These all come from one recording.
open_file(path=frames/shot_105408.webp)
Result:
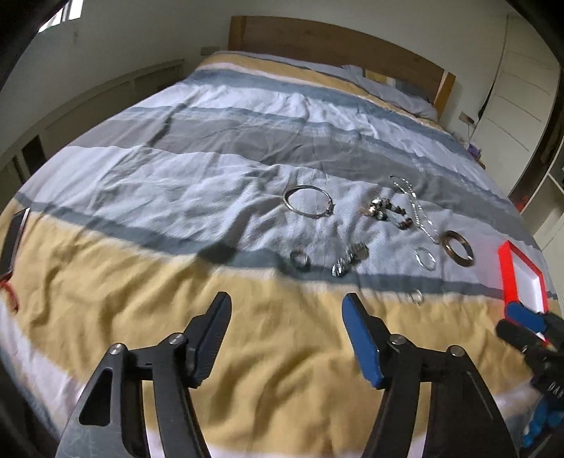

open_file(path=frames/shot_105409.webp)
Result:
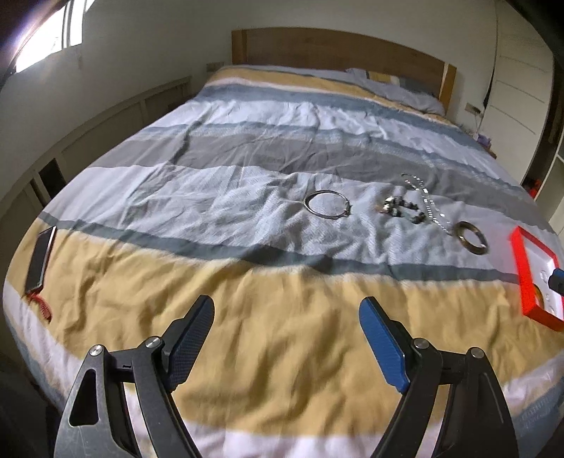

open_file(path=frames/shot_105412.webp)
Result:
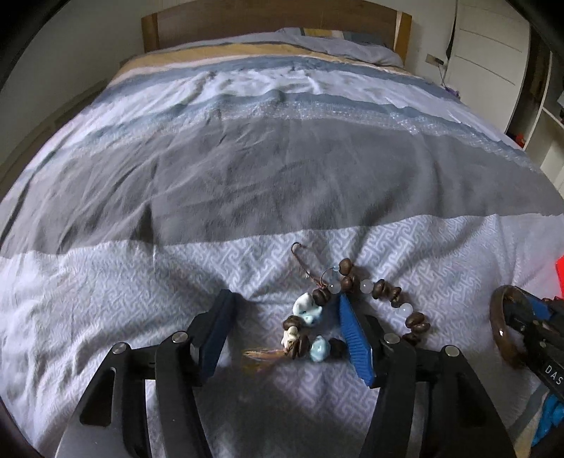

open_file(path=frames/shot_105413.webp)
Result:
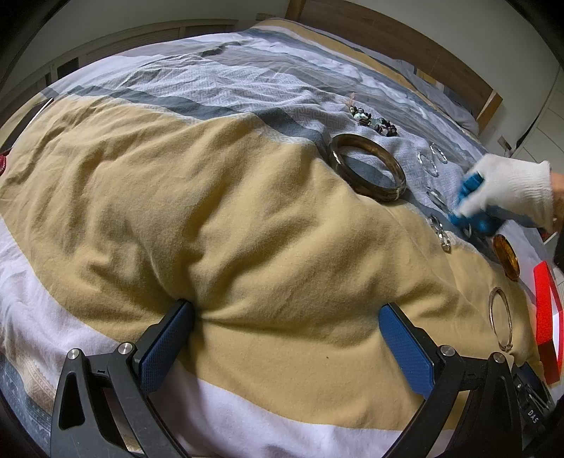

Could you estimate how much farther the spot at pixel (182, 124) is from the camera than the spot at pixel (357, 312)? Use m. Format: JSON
{"result_m": 0.043}
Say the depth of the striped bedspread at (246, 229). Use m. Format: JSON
{"result_m": 0.103}
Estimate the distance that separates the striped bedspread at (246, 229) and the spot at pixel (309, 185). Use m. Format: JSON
{"result_m": 0.051}
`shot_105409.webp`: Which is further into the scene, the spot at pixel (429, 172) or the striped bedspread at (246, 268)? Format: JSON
{"result": "spot at pixel (429, 172)"}
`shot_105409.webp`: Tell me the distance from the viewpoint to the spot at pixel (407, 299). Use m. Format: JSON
{"result_m": 0.215}
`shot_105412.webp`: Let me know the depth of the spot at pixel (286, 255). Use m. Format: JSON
{"result_m": 0.105}
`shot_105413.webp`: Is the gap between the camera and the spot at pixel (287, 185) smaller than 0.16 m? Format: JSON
{"result": true}
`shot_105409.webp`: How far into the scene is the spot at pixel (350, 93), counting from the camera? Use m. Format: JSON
{"result_m": 1.026}
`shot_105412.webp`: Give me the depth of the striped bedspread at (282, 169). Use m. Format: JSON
{"result_m": 0.146}
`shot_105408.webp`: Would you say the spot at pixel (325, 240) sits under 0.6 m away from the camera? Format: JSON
{"result": true}
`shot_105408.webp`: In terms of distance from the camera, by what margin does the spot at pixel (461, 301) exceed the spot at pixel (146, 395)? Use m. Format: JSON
{"result_m": 0.105}
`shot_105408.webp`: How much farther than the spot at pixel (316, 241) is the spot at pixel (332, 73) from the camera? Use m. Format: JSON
{"result_m": 0.802}
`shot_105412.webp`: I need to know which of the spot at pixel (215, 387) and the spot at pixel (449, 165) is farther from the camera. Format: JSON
{"result": "spot at pixel (449, 165)"}
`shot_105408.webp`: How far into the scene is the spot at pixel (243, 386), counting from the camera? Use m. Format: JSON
{"result_m": 0.142}
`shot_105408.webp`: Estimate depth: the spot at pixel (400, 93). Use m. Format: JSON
{"result_m": 1.115}
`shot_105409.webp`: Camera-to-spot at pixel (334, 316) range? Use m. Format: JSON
{"result_m": 0.195}
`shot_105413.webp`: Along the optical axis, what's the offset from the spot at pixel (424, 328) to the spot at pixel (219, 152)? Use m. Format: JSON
{"result_m": 0.035}
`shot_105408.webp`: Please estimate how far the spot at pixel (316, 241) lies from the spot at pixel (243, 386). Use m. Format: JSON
{"result_m": 0.172}
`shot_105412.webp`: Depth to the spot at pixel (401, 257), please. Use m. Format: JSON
{"result_m": 0.107}
